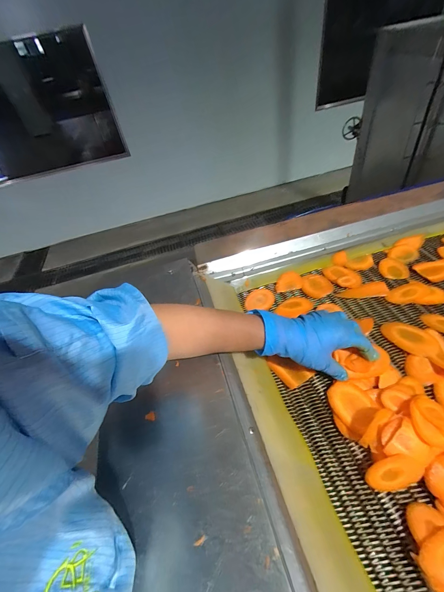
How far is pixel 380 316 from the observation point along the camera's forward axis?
18.55 inches

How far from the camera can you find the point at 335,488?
0.338 m

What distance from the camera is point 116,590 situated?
0.711ft

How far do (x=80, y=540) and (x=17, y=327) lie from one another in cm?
14.8

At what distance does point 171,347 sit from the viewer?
352 mm

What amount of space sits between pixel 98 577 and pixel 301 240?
0.570 metres

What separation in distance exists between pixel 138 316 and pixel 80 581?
20.0cm

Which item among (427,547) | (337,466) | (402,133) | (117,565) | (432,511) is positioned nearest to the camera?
(117,565)

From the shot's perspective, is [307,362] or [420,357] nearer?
[307,362]

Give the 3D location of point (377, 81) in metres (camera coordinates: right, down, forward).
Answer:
(0.577, -0.797, 1.012)

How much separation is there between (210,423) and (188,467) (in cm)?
5.3

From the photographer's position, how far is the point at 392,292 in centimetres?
49.7

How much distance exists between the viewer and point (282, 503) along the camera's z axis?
27.9 cm

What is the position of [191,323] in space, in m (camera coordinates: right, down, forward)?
(-0.039, 0.035, 0.350)

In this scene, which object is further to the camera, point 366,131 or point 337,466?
point 366,131

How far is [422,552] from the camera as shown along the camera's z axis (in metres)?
0.265

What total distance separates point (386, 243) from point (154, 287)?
508 mm

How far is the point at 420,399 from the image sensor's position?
350mm

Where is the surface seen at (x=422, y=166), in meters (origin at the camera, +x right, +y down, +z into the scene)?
(0.650, -0.421, 0.884)

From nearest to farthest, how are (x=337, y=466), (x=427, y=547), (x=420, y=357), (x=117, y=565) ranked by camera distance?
(x=117, y=565) < (x=427, y=547) < (x=337, y=466) < (x=420, y=357)

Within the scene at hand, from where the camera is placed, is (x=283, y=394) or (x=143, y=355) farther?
(x=283, y=394)

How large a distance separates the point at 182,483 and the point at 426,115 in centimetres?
111.6

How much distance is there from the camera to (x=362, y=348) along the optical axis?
37.9 cm
